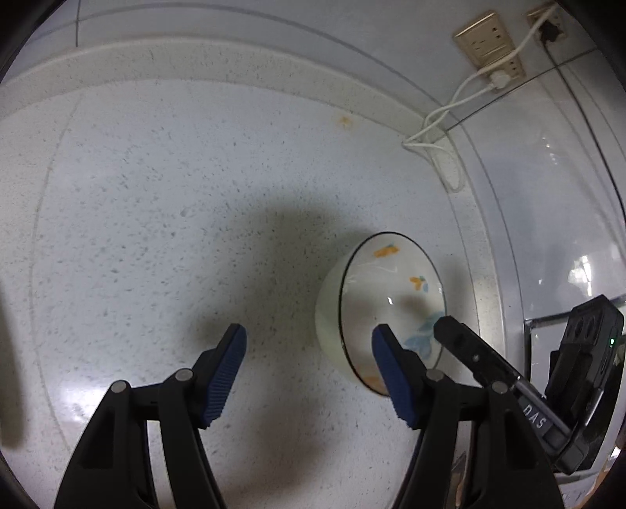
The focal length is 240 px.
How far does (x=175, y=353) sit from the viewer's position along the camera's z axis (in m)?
0.134

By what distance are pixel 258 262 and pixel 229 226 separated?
0.036 metres

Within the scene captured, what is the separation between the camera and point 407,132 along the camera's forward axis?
329 mm

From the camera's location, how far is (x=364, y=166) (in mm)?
288

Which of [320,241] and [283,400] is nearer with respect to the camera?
[283,400]

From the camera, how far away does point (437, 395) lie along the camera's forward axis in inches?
2.49

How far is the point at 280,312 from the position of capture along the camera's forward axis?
0.181 metres

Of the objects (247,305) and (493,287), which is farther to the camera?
(493,287)

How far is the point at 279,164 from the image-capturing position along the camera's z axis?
220 millimetres

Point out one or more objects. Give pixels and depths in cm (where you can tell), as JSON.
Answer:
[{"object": "speckled countertop", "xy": [157, 196], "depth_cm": 15.3}, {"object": "white cable", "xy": [439, 110]}, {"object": "bowl", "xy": [387, 289]}, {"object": "raised curb", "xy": [195, 62]}]

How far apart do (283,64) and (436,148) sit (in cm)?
30.8

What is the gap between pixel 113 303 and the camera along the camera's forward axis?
0.120m

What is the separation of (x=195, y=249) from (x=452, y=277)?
35.4 cm

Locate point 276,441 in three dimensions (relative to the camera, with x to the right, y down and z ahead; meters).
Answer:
(-0.027, 0.137, 0.146)

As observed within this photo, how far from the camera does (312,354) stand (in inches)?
7.24

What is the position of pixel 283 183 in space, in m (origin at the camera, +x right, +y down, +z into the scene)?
(-0.025, -0.074, 0.216)

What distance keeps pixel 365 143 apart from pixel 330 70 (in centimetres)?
12.2

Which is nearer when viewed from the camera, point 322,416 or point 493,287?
point 322,416
